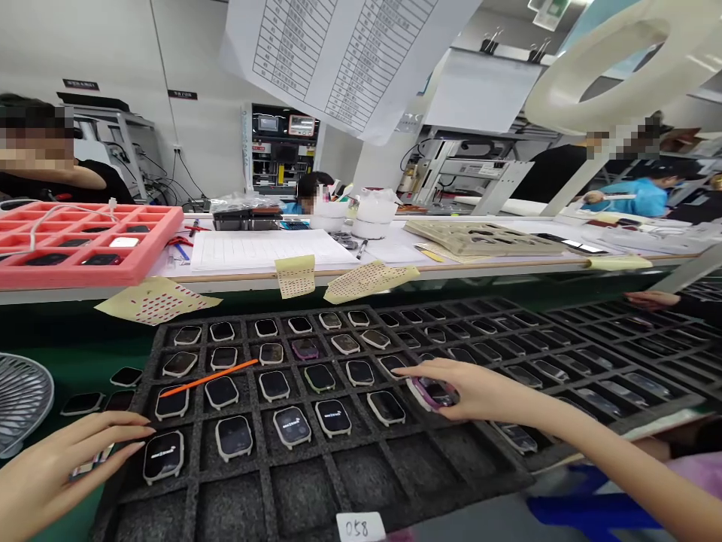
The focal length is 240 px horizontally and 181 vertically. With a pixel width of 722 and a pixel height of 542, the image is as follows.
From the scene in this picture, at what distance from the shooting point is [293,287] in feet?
1.358

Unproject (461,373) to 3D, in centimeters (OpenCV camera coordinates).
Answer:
(11.0, 15.9, 32.8)

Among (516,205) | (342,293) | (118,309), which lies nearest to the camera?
(118,309)

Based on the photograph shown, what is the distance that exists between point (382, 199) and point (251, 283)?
1.281ft

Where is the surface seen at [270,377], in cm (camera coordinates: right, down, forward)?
(-13.4, 21.4, 33.7)

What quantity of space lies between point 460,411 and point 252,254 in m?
0.412

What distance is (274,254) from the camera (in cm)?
43.1

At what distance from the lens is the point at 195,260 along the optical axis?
35.0 centimetres

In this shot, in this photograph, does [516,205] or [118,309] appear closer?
[118,309]

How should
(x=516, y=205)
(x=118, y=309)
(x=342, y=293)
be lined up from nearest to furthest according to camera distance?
(x=118, y=309)
(x=342, y=293)
(x=516, y=205)

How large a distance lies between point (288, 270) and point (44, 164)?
3.379ft

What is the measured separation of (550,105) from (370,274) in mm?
344

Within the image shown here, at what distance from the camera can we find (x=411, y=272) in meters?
0.500

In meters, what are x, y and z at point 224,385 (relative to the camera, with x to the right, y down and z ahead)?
(-0.189, 0.216, 0.298)

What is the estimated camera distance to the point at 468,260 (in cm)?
61.4

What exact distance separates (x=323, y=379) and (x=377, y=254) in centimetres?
32.6

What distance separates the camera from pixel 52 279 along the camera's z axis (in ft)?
0.668

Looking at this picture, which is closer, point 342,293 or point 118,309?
point 118,309

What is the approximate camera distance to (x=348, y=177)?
3.267 m

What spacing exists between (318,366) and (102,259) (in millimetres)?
390

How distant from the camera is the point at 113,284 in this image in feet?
0.790

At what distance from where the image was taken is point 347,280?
466 millimetres

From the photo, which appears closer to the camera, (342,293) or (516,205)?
(342,293)
